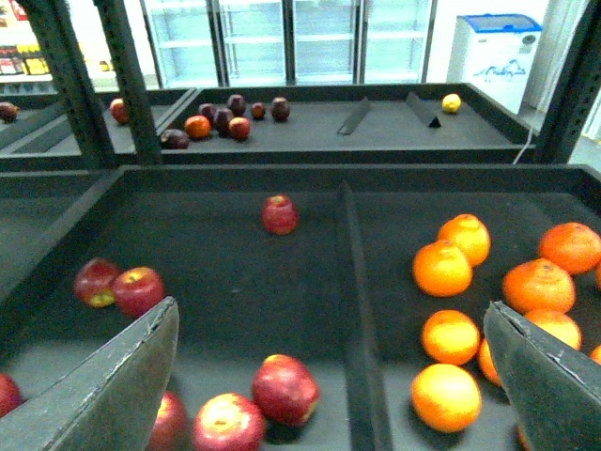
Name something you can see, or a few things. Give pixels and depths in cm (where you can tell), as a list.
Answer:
- oranges [441,268]: 60.5 cm
- red apples [283,387]: 43.8 cm
- small yellow fruit [451,102]

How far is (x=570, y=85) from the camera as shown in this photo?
873 millimetres

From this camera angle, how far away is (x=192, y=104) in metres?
1.49

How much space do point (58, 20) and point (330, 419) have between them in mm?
947

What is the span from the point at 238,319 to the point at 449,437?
345 millimetres

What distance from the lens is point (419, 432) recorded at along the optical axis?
43.8 centimetres

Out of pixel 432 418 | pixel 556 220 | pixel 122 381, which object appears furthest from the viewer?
pixel 556 220

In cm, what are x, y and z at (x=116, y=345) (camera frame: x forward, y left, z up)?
(7.7, 3.8, -2.4)

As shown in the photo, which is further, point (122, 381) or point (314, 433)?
point (314, 433)

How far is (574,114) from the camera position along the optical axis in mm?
886

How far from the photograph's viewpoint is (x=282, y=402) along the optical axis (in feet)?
1.42

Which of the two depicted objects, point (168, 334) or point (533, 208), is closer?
point (168, 334)

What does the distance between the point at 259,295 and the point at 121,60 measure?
65.3 cm

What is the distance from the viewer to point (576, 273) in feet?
2.19

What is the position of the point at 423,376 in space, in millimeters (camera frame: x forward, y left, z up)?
(450, -149, -177)

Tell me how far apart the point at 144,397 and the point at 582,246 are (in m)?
0.77

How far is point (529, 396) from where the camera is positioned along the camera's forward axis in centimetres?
8.3

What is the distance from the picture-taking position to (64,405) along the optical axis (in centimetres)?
6.3
